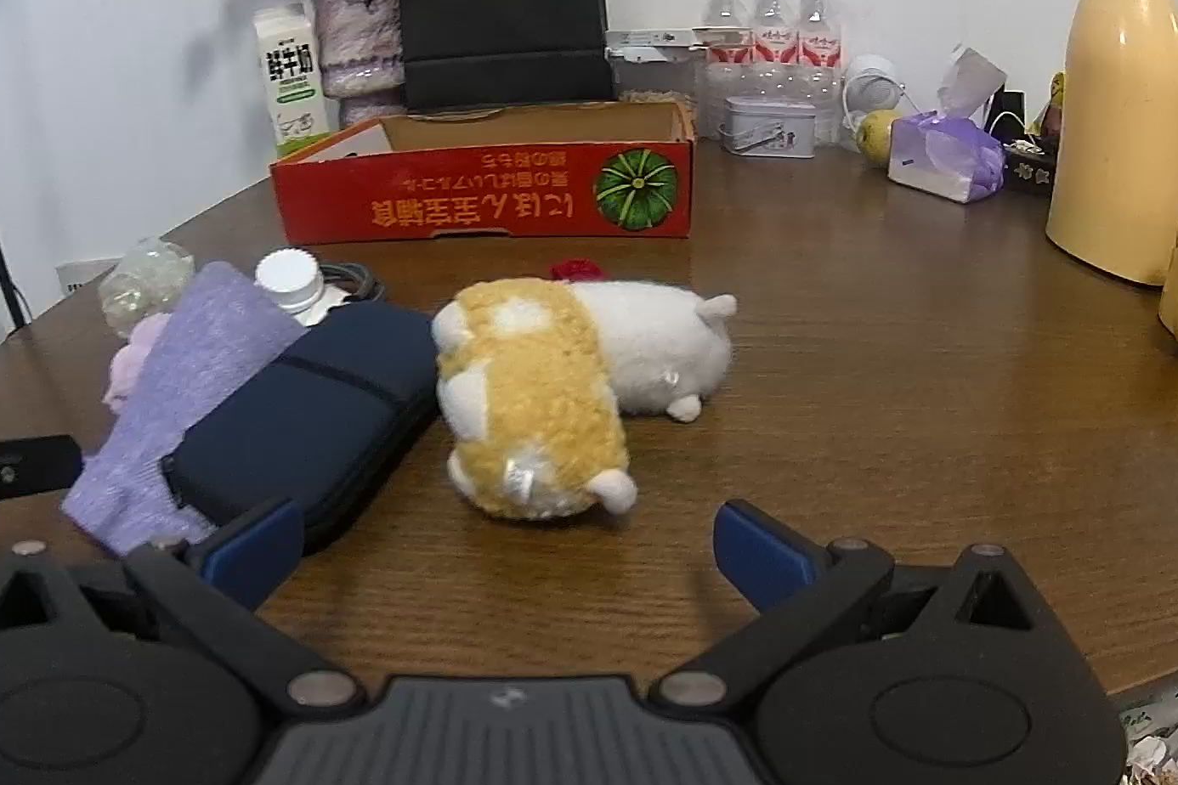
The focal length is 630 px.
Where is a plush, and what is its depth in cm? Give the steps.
Pixel: (535, 405)
Opposite edges: (443, 412), (611, 390)
Apparent span = √((611 - 443)² + (412 - 390)²) = 169 px
Actual span ≈ 5.4 cm
Depth = focal length · actual span / apparent span = 630 · 5.4 / 169 = 20.1 cm
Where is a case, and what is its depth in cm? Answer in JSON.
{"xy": [314, 414], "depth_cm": 22.6}
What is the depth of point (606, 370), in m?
0.219
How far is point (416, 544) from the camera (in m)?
0.206
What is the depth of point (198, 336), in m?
0.264
